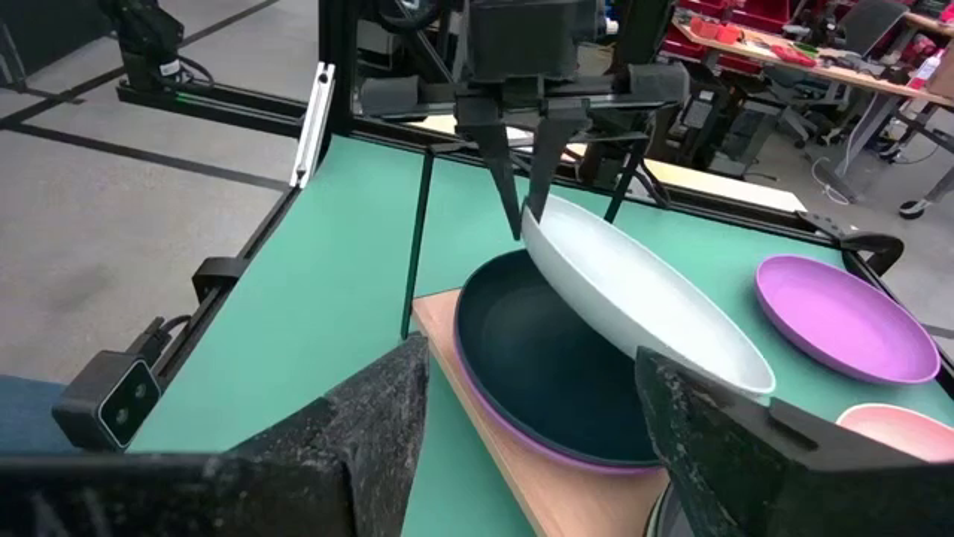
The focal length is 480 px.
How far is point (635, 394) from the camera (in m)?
0.338
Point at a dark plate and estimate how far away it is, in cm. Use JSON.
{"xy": [552, 375], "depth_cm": 33.3}
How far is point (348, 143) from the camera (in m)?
0.621
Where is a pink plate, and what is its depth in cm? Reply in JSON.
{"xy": [889, 424], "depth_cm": 43.3}
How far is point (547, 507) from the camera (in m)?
0.284
